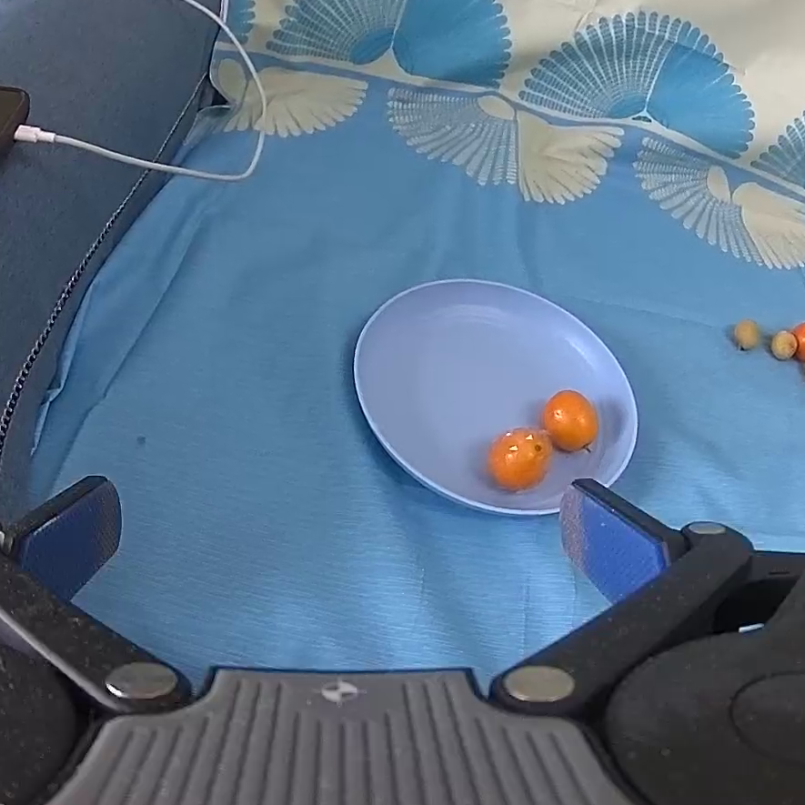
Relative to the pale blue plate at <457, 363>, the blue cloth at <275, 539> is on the left in the image.
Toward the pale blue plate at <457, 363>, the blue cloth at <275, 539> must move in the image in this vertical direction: up.
